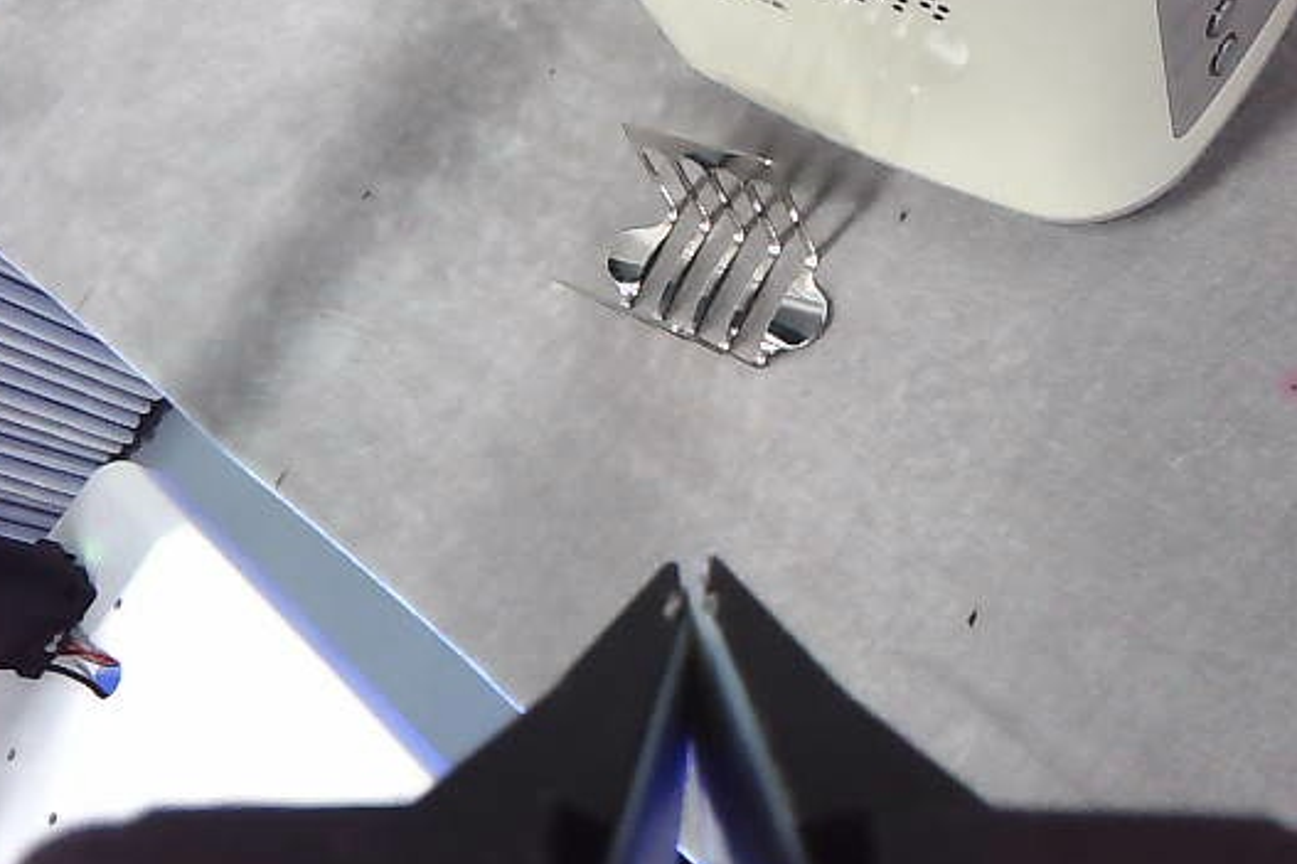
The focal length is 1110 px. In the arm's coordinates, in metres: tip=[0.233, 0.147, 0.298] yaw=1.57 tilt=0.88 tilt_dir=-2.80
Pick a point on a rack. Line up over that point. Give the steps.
Rack: at (722, 247)
Where the gripper would land: (1021, 818)
Error right in the image: about -0.099 m
Error up in the image: about 0.235 m
Image right, in the arm's axes = (cos(yaw), sin(yaw)) = (cos(1.57), sin(1.57)) = (0.001, 1.000)
Image up, in the arm's axes = (-sin(yaw), cos(yaw)) = (-1.000, 0.001)
Move = error right * image right + error up * image up = -0.099 * (0.001, 1.000) + 0.235 * (-1.000, 0.001) = (-0.235, -0.099) m
Target = tip + move = (0.233, 0.147) + (-0.235, -0.099) = (-0.002, 0.048) m
Distance to move = sqrt((-0.235)^2 + (-0.099)^2) = 0.255 m
Lined up before moving (within 0.02 m)? 0.255 >= 0.02, so no
